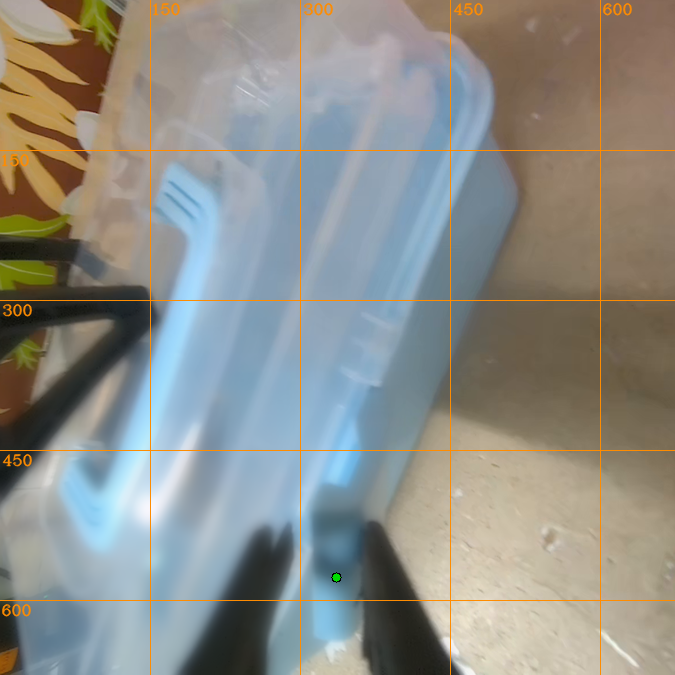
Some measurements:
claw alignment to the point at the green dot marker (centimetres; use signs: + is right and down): 0.6, 0.2
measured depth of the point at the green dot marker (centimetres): 9.1
